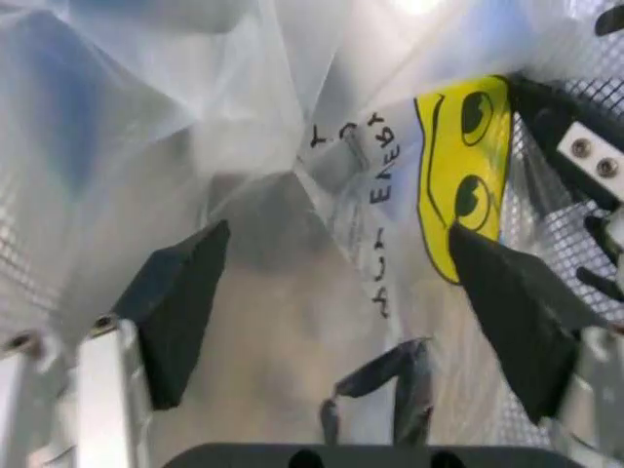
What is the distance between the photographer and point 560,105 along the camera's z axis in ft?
0.423

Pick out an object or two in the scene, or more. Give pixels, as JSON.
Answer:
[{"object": "bag", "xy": [292, 108]}, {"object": "yellow smiley", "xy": [457, 157]}]

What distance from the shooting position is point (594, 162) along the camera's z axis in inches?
4.73

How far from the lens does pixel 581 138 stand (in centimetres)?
12.3
